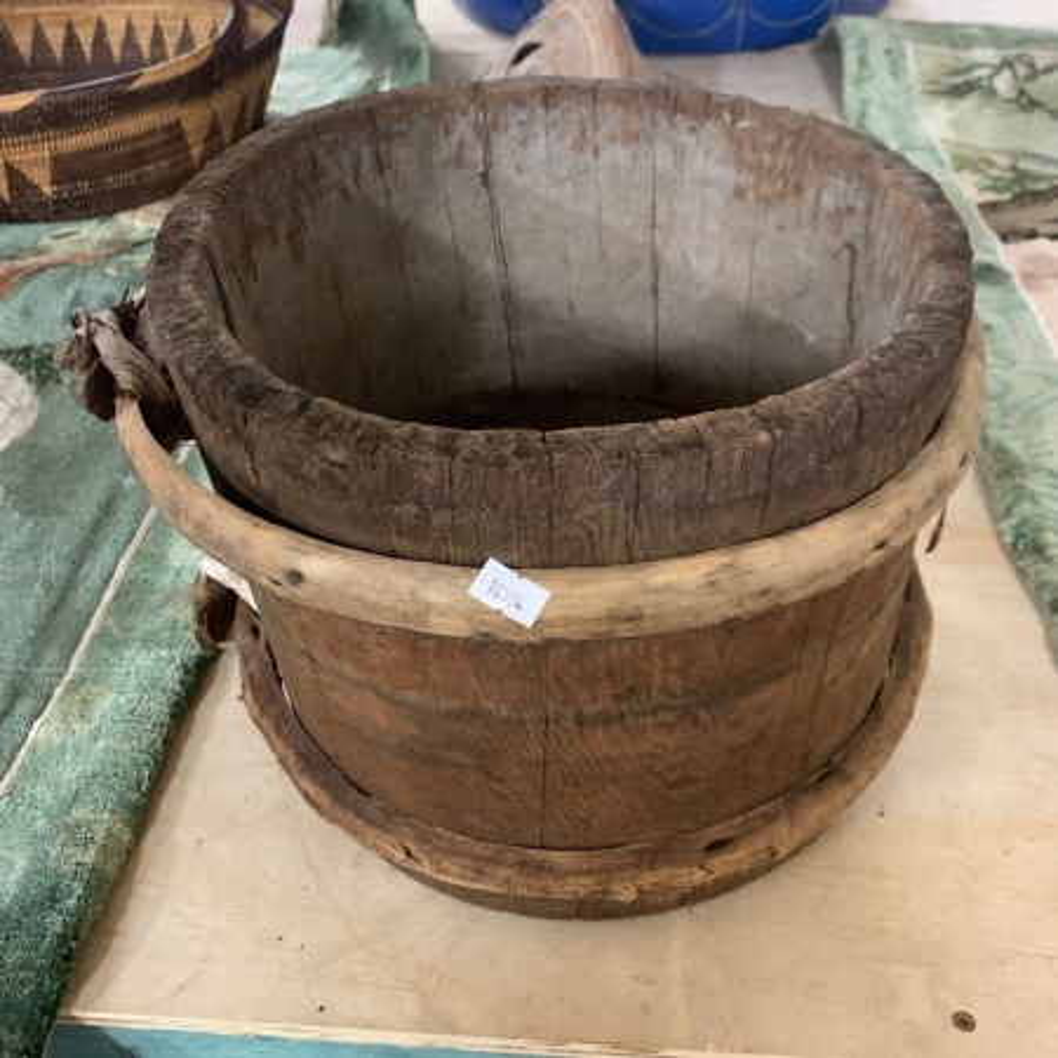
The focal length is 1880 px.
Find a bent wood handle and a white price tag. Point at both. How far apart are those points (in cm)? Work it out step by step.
Bent wood handle: pixel (574, 588), depth ≈ 56.3 cm
White price tag: pixel (509, 593), depth ≈ 56.3 cm
Difference across the image ≈ 2.0 cm
Depth difference = 56.3 − 56.3 = 0.0 cm
Distance = √(difference across the image² + depth difference²) = √(2.0² + 0.0²) = 2.0 cm
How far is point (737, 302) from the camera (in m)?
0.775
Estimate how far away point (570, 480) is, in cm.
54.9
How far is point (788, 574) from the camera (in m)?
0.571
